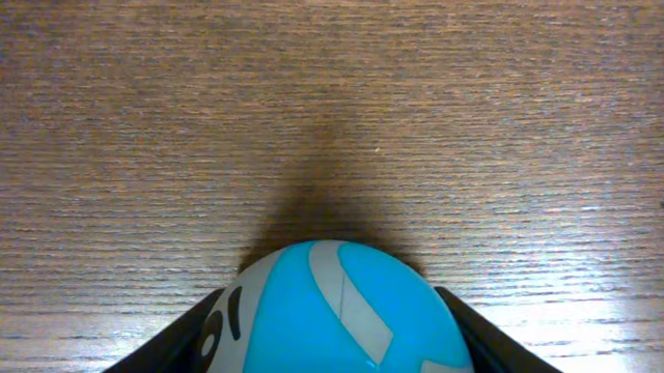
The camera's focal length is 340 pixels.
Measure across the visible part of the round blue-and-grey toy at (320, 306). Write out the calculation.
Actual span ≈ 5.1 cm
Edge pixels: (213, 306), (446, 306)
Span in pixels = 446 - 213 = 233 px
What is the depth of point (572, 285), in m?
0.102
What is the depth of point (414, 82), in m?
0.097
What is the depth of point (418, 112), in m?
0.098
